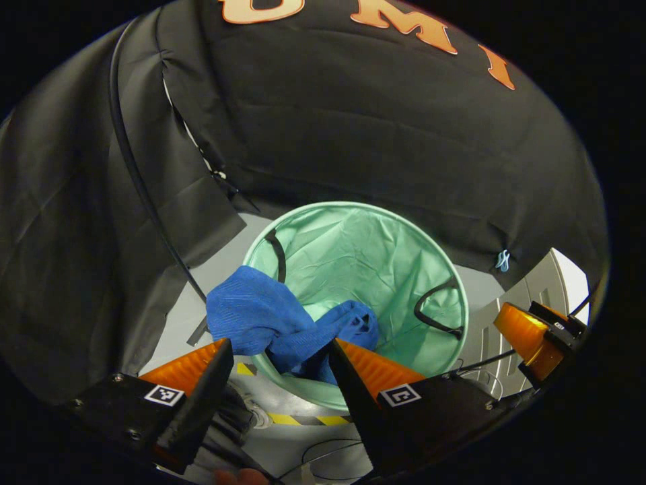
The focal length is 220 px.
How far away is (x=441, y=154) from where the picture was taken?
628 millimetres

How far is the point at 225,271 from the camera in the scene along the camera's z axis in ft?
2.25

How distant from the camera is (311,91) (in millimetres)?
500

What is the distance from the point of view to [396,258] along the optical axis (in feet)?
1.43

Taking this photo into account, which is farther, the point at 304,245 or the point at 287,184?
the point at 287,184

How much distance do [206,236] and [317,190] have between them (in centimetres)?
46.8

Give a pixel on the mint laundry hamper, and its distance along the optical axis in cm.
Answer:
[367,256], 47.6 cm

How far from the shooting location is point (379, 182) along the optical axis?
75.1 centimetres

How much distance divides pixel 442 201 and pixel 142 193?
93.3 centimetres

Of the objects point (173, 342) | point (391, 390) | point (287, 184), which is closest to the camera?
point (391, 390)

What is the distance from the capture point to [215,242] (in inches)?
29.05

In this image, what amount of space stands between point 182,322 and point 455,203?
3.660 ft

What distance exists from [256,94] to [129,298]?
0.84 m

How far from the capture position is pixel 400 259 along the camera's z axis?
43.1cm

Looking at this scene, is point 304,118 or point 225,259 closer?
point 304,118

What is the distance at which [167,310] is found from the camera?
545mm

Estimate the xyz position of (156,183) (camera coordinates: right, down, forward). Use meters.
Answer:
(-0.515, -0.221, 0.506)

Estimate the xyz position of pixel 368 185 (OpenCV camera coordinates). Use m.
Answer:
(0.174, -0.237, 0.764)
